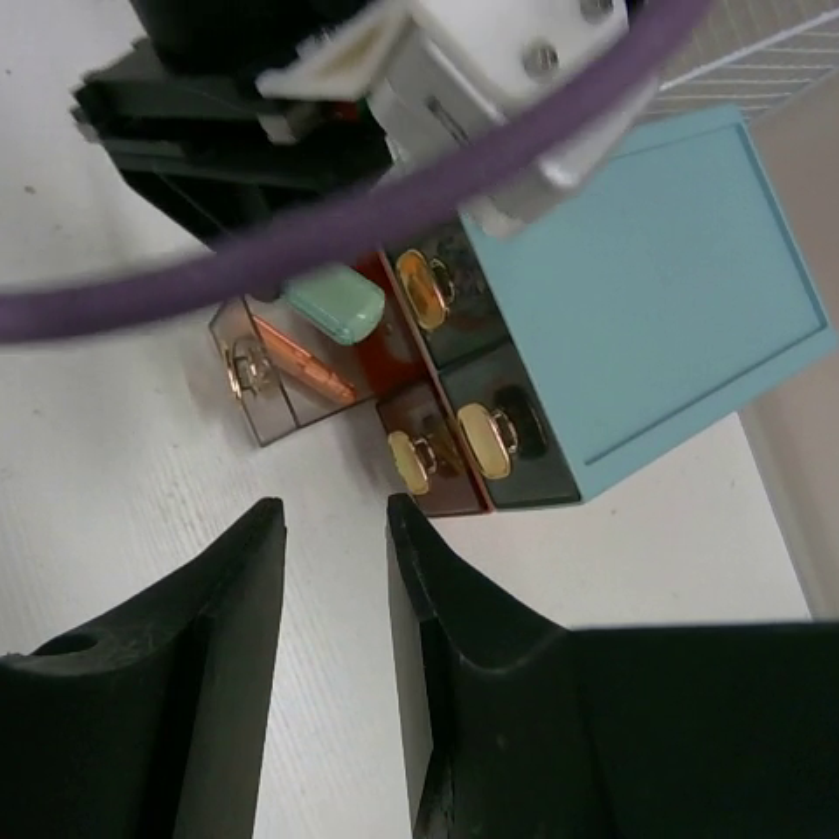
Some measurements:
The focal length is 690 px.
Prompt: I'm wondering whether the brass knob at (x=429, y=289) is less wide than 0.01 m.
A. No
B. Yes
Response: A

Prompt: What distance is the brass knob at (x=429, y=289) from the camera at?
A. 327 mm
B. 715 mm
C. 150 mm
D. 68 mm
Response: A

